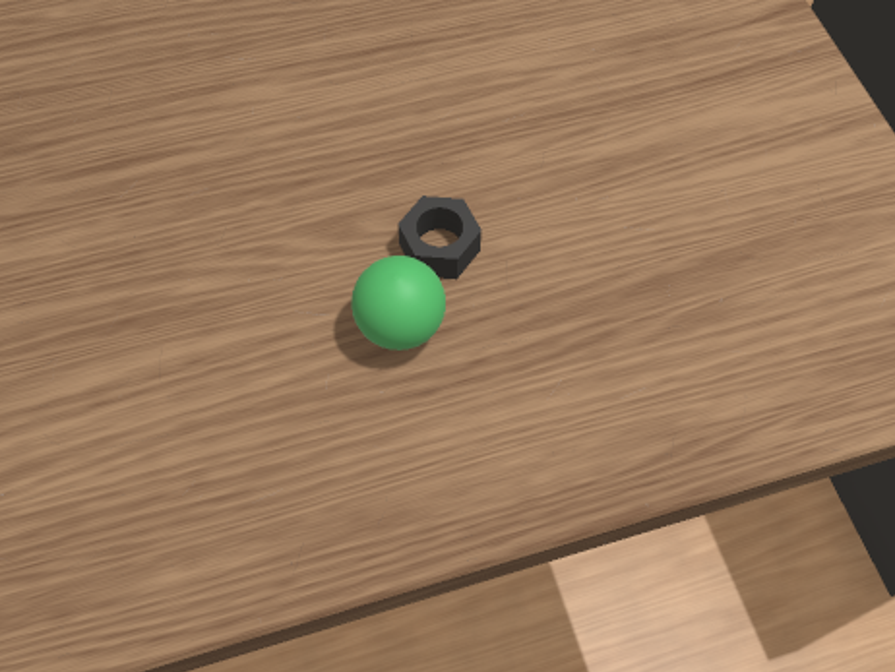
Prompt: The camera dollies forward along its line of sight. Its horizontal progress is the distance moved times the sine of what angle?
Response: 28 degrees

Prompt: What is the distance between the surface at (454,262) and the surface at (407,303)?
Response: 5.3 cm

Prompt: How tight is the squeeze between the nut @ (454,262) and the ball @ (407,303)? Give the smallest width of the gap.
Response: 0.8 cm

